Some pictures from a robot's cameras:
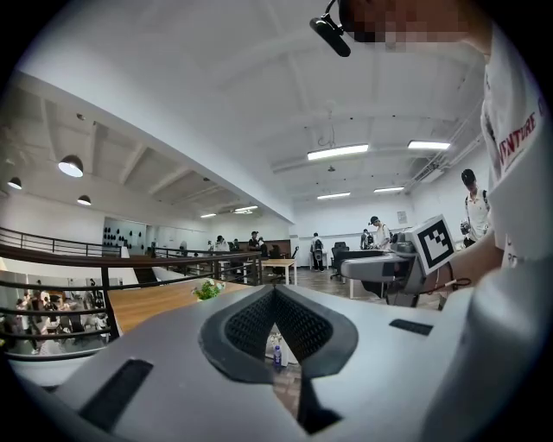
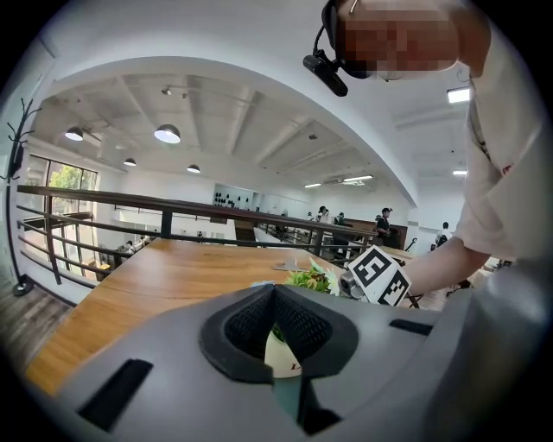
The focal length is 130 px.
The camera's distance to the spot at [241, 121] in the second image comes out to 10.6 ft.
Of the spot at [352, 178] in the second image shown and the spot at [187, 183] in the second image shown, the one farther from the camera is the spot at [187, 183] in the second image shown.
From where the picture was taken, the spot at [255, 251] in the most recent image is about 2.4 ft away.
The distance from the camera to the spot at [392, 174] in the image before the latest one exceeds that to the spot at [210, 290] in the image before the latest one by 10.5 ft.
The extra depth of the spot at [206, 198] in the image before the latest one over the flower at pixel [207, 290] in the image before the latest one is 15.8 ft.
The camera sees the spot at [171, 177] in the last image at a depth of 15.4 ft.
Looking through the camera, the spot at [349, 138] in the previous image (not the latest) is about 8.7 ft away.
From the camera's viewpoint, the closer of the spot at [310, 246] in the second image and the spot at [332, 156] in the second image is the spot at [310, 246] in the second image.
